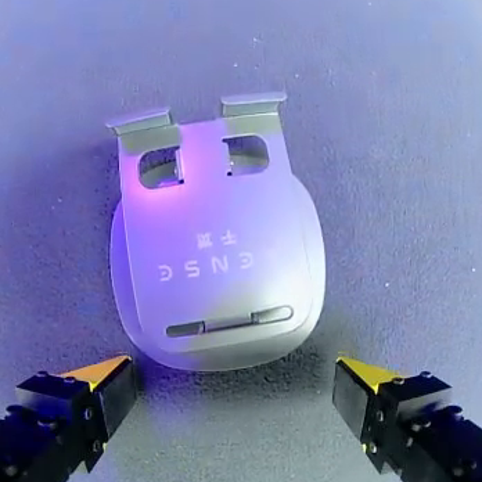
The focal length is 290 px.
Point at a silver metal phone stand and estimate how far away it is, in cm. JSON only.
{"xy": [216, 266], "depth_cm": 9.2}
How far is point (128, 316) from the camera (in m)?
0.107
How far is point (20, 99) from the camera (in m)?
0.106
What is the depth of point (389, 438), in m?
0.060
